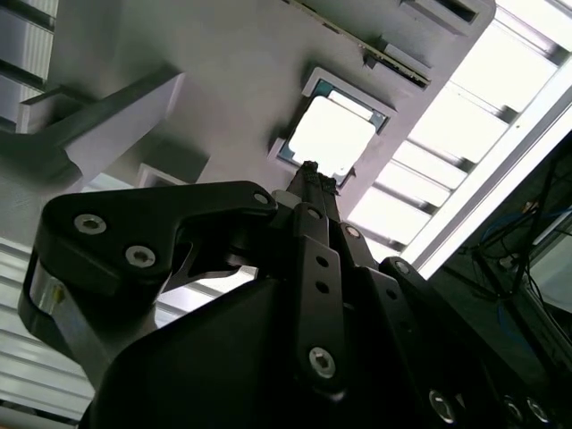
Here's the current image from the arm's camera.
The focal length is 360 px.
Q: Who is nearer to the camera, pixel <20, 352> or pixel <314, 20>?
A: pixel <314, 20>
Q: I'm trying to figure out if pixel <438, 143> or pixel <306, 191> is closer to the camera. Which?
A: pixel <306, 191>
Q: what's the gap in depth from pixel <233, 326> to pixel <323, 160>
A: 15.4 cm
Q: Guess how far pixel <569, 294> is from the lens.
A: 122.2 cm
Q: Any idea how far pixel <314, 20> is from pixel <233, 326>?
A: 18.3 cm
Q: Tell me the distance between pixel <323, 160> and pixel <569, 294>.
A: 142.7 cm
